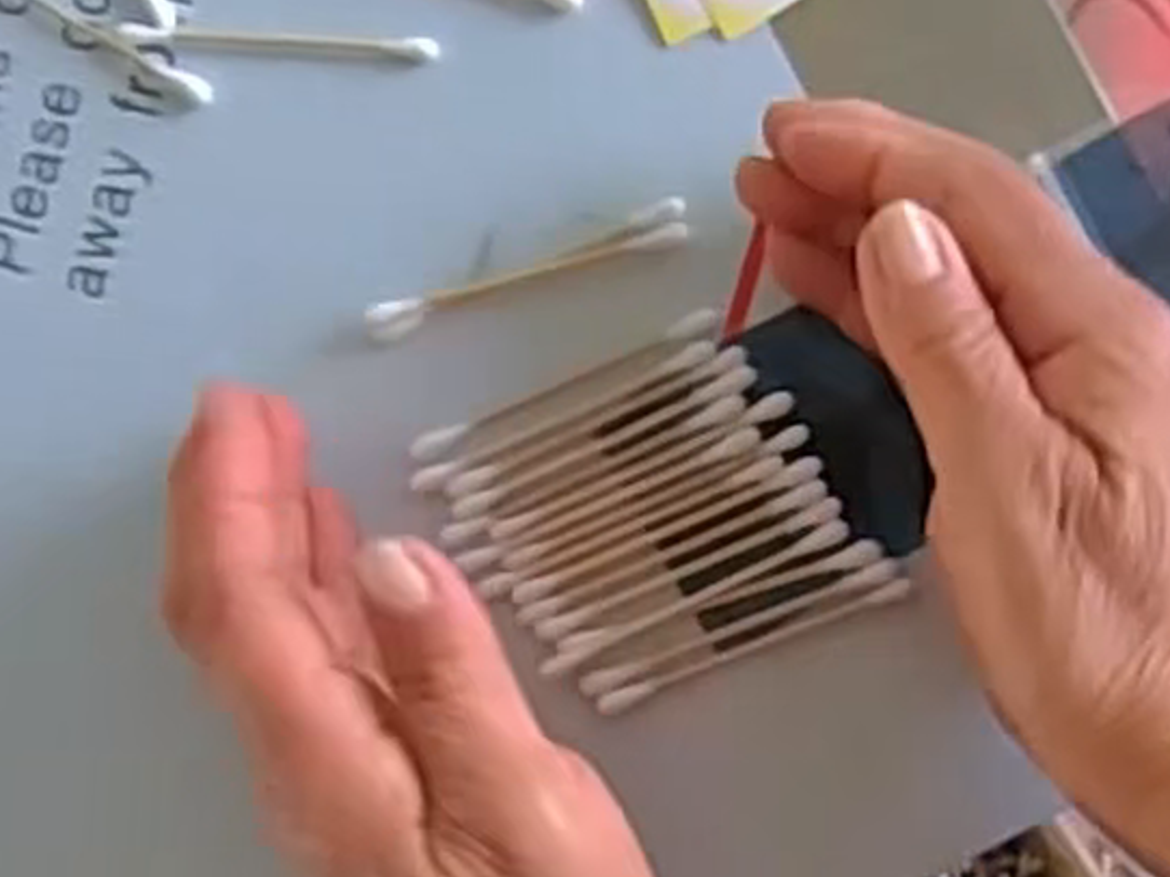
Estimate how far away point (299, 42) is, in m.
0.381
